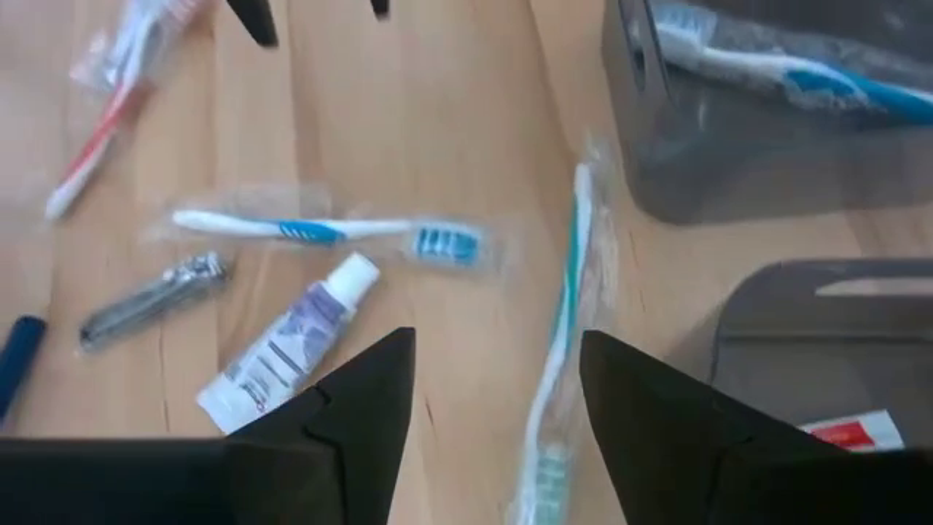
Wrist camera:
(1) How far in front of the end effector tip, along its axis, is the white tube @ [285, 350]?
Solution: 84 mm
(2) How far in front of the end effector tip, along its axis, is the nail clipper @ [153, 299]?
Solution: 111 mm
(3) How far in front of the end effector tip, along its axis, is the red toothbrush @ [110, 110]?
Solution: 186 mm
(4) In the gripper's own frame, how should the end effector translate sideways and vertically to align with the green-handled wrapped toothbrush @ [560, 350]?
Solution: right 31 mm, down 48 mm
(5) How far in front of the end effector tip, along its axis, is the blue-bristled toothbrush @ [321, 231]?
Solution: 122 mm
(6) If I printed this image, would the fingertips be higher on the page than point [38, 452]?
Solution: yes
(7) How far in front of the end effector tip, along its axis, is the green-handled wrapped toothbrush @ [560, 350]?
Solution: 79 mm
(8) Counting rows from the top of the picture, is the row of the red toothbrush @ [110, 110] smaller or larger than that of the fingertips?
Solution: smaller
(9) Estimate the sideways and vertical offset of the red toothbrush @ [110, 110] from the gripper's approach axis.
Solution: left 212 mm, up 45 mm
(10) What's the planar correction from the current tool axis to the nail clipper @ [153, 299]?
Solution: left 160 mm, down 39 mm
